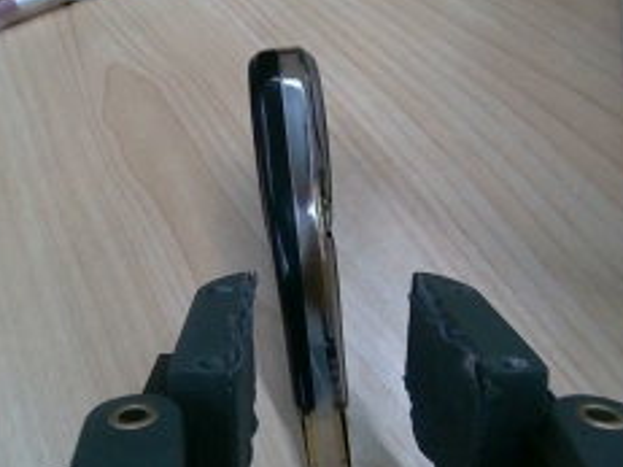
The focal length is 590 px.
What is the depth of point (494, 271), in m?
0.152
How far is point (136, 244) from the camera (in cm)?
17.1
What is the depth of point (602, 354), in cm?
13.6
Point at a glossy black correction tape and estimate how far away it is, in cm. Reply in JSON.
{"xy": [287, 114], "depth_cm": 10.3}
